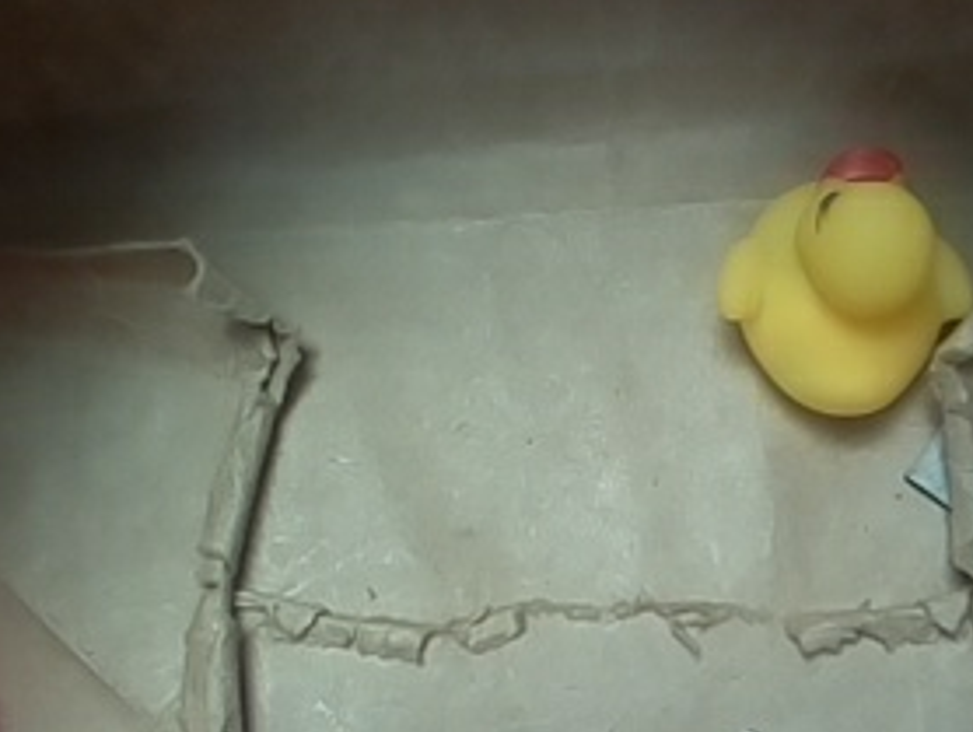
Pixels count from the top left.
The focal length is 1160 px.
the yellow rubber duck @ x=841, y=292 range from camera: 15.8cm
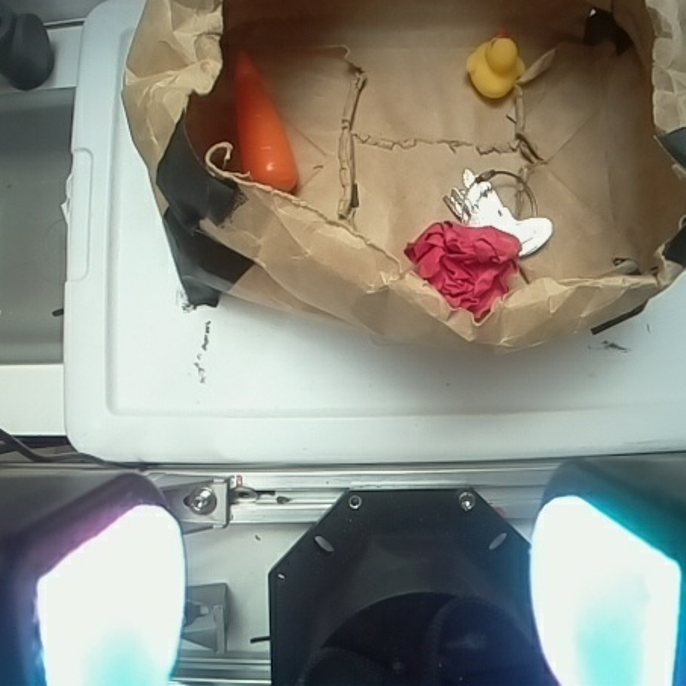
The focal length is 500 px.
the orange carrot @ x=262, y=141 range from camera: 29.1cm
